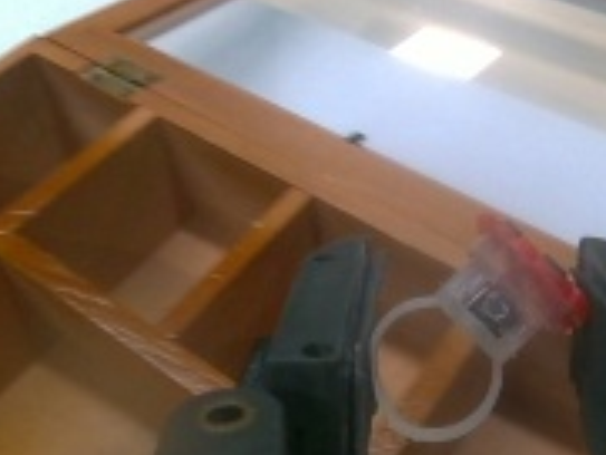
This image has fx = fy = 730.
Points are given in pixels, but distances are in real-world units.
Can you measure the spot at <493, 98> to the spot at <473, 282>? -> 20.4 centimetres.
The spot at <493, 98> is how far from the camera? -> 27.3 centimetres.
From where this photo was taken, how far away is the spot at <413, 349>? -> 21.6 centimetres.
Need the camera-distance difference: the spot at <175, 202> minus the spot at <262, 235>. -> 6.2 centimetres.
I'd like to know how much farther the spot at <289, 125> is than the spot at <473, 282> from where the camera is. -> 15.0 centimetres.
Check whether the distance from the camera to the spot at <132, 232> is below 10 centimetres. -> Nope.
